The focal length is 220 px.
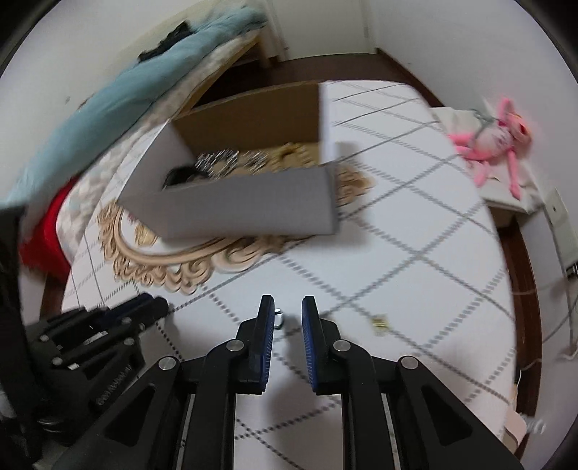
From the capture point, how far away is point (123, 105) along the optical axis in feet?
1.152

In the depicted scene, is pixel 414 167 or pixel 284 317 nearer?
pixel 284 317

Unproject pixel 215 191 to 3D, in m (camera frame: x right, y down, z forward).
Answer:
(-0.045, -0.034, 0.129)

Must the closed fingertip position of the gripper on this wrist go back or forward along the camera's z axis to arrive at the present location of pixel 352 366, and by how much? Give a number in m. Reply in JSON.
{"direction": "back", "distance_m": 0.064}

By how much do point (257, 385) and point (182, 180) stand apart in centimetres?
21.9

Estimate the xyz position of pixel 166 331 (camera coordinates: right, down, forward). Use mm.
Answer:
(-102, 72, 157)

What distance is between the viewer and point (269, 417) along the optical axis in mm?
114

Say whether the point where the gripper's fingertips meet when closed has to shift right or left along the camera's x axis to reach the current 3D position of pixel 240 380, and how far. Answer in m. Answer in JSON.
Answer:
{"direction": "left", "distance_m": 0.017}

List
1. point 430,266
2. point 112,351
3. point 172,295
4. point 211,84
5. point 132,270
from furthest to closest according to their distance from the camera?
point 211,84 → point 132,270 → point 172,295 → point 430,266 → point 112,351

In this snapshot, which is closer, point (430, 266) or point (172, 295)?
point (430, 266)

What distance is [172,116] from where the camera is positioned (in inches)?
20.11

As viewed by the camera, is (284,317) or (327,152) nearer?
(327,152)

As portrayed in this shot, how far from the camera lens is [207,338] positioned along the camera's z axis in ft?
0.486

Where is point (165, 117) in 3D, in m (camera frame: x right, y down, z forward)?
(-0.346, -0.361, 0.483)

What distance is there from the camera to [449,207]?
5.90 inches

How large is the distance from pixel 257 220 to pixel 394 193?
0.114 metres

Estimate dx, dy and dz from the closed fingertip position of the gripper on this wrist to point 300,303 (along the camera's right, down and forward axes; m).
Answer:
(0.008, 0.002, 0.017)

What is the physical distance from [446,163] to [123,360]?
29.7 centimetres

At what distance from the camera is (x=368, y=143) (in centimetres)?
20.2

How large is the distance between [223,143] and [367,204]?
169 mm

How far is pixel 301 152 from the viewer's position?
205 millimetres

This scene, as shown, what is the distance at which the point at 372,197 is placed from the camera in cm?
17.2

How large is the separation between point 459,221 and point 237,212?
176mm

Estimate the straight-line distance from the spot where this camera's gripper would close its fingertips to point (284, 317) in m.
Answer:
0.020

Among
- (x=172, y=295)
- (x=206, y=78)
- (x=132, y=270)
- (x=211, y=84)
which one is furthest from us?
(x=211, y=84)

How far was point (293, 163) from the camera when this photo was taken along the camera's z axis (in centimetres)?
20.6

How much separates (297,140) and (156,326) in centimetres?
22.7
